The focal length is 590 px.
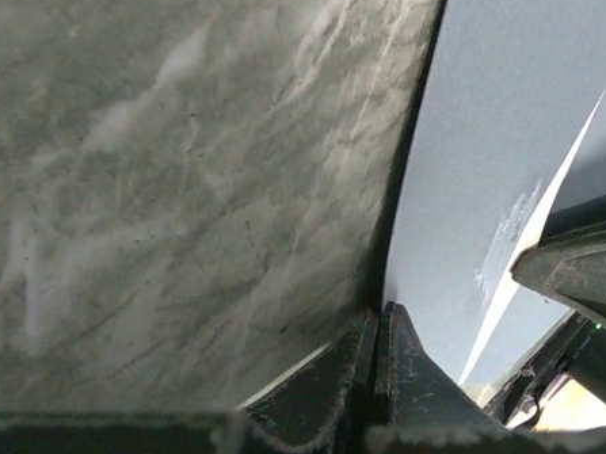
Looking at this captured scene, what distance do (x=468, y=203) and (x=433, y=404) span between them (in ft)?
0.270

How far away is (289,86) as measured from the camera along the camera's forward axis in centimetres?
8.7

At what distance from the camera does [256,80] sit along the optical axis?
0.082 metres

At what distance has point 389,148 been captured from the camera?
0.374ft

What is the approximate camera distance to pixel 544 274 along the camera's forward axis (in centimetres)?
20.0

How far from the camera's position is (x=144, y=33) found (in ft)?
0.222

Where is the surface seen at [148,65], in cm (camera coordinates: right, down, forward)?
(-1.7, -1.8, 7.0)

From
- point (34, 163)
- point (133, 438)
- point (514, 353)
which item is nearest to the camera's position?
point (133, 438)

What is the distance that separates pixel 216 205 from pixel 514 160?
97 millimetres

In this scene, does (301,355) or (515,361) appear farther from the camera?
(515,361)

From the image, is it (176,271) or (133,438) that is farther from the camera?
(176,271)

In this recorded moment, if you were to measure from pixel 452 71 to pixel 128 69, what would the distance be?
66 millimetres

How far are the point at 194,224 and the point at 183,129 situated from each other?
1.6 centimetres

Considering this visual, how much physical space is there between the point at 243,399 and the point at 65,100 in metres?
0.084

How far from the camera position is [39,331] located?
0.269 ft

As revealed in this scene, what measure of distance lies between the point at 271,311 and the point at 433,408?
48 mm

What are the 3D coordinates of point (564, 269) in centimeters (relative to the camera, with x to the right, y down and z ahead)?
(9.4, 1.5, 19.7)

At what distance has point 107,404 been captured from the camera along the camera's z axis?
0.100m

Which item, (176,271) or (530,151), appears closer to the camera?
(176,271)

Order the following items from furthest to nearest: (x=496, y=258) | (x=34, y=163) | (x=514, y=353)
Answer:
(x=514, y=353) > (x=496, y=258) > (x=34, y=163)

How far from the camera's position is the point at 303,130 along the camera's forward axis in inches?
3.70

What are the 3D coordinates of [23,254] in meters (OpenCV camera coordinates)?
(-0.032, 0.003, 0.074)

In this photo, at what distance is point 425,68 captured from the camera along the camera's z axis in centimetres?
10.7
